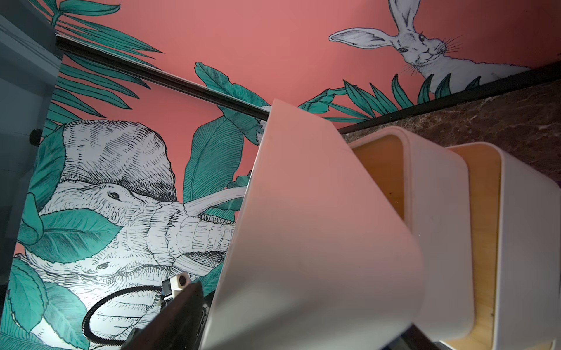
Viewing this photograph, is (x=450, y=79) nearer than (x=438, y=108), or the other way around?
(x=450, y=79)

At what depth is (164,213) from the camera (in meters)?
0.717

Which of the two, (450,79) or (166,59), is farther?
(166,59)

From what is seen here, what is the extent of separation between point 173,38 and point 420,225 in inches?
24.53

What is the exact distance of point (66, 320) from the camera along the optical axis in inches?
25.08

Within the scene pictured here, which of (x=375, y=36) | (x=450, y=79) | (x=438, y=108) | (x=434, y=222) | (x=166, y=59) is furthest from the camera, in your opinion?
(x=166, y=59)

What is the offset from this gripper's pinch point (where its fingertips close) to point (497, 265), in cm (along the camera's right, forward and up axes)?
(12.9, 2.0, 0.4)

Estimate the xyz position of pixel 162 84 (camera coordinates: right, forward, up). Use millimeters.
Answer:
(-406, 689, 314)

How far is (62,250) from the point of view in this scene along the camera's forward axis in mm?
620

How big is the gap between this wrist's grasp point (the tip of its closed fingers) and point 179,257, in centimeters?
77.9

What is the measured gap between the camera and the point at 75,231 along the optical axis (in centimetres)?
62.9

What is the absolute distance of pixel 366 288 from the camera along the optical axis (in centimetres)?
6.4

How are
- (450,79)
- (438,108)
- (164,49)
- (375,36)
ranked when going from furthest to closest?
(164,49) → (438,108) → (450,79) → (375,36)

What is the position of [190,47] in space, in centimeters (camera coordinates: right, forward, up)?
(-22.9, 51.2, 32.5)

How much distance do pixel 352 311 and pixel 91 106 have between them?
88.2 cm

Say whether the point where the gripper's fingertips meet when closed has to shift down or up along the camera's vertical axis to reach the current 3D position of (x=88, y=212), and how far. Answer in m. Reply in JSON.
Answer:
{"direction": "down", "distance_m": 0.046}

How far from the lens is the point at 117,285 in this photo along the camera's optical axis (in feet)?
2.230

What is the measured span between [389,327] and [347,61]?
0.472 meters

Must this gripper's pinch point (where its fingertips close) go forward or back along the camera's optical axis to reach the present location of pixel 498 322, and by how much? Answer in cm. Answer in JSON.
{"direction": "forward", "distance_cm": 1.8}

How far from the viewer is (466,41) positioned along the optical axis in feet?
1.016

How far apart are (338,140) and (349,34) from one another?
1.125 ft

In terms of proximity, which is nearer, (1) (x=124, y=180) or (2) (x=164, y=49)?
(2) (x=164, y=49)

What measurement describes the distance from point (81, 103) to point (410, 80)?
933 mm

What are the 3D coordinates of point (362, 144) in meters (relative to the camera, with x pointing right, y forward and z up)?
(0.066, 0.152, 0.026)

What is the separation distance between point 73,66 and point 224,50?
1.708 feet

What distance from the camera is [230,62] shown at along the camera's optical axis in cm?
53.6

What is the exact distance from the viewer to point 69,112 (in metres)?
0.612
